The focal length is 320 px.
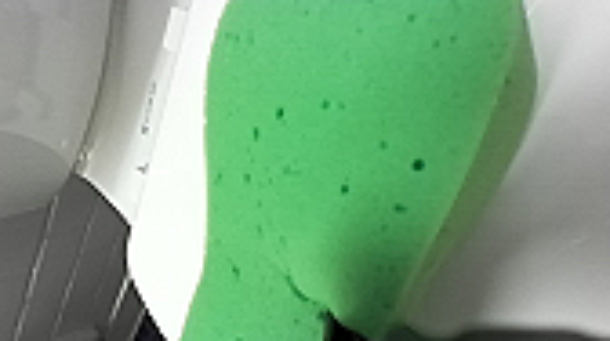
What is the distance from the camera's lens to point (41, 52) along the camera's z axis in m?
0.29

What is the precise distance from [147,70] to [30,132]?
0.417 ft

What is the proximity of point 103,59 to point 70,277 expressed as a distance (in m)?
0.55

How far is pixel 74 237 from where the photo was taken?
0.62 metres

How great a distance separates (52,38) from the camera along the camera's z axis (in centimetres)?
29.9

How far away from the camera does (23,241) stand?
544mm

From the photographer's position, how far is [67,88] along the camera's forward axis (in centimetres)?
32.0

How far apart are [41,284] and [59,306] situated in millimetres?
101

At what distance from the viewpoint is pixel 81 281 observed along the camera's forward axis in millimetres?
697

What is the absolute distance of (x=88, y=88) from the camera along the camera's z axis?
1.101ft

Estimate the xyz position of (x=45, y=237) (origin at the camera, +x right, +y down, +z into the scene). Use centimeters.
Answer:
(-45.7, 11.7, 57.3)

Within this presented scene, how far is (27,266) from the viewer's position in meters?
0.58

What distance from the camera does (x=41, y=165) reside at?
0.33 m

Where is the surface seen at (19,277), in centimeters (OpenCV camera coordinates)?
(-50.9, 19.2, 57.9)

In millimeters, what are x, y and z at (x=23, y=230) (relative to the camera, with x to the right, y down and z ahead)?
(-462, 97, 533)
